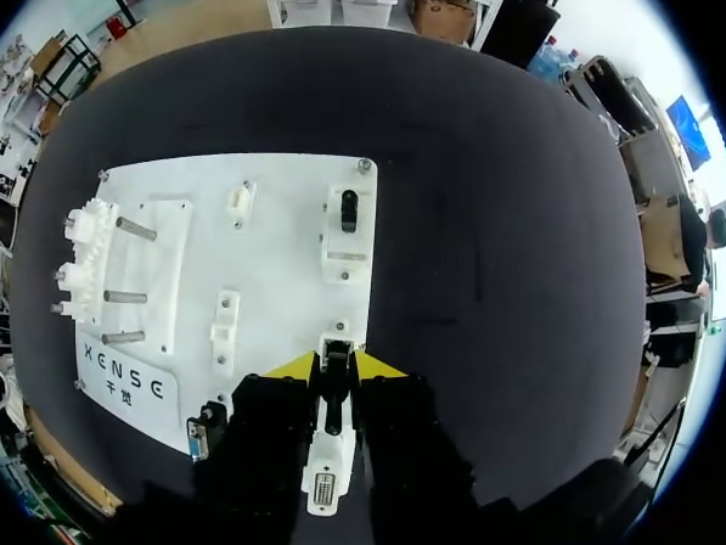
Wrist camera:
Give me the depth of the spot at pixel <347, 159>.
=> 176 mm
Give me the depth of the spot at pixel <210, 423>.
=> 116 mm
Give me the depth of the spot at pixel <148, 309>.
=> 143 mm
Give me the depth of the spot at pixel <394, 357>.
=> 171 mm
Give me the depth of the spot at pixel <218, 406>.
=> 132 mm
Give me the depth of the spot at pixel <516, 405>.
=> 174 mm
